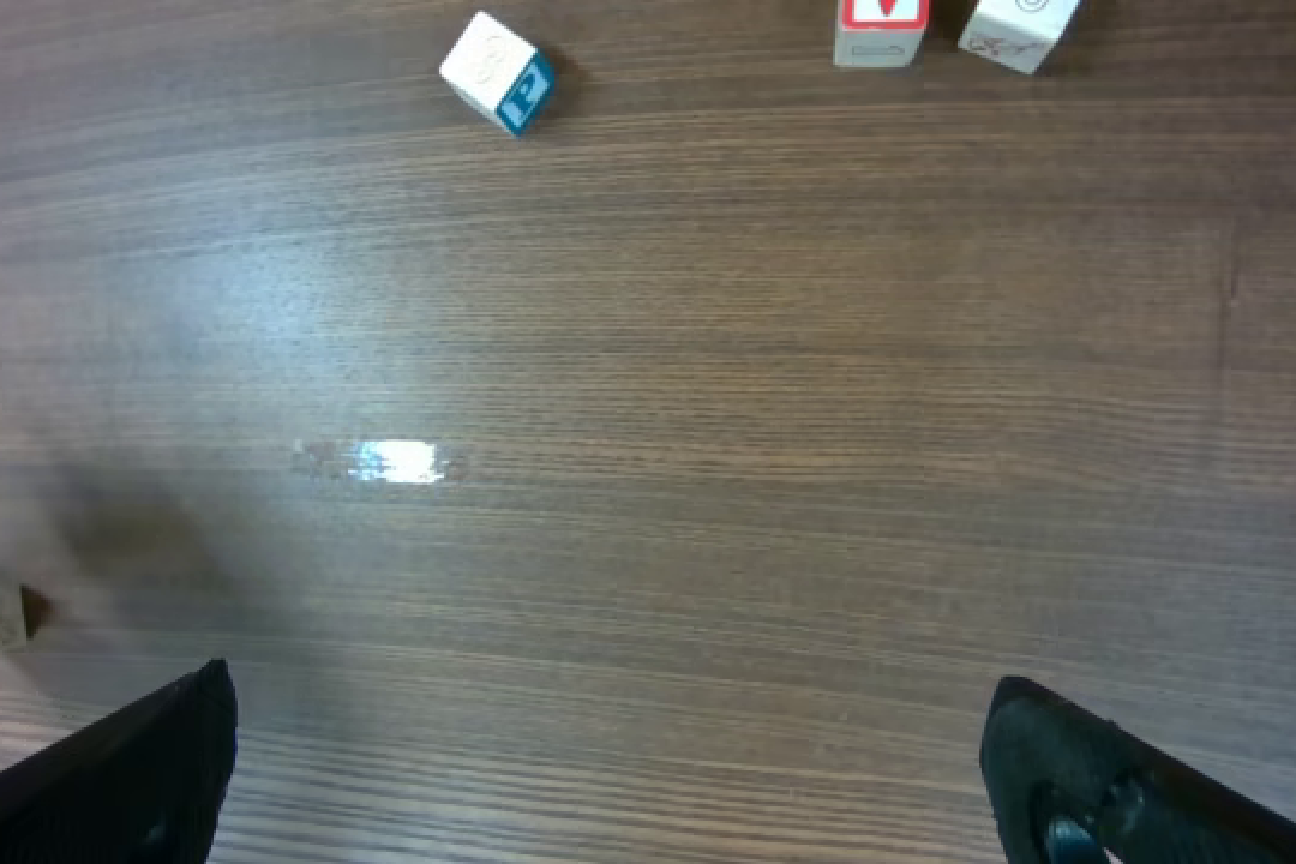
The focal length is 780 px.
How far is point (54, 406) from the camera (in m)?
0.388
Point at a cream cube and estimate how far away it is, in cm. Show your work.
Position in the image: (870, 34)
Edge pixels: (838, 33), (922, 33)
Size in the image = 922 − 838 = 84 px
Physical size ≈ 3.0 cm
Distance from the camera = focal length × physical size / size in the image = 780 × 3.0 / 84 = 27.9 cm
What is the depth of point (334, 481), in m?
0.357
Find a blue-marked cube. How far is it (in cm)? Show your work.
Position in the image: (498, 70)
Edge pixels: (456, 43), (544, 105)
Size in the image = √((544 − 456)² + (105 − 43)²) = 108 px
Physical size ≈ 4.2 cm
Distance from the camera = focal length × physical size / size in the image = 780 × 4.2 / 108 = 30.3 cm
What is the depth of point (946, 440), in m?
0.305
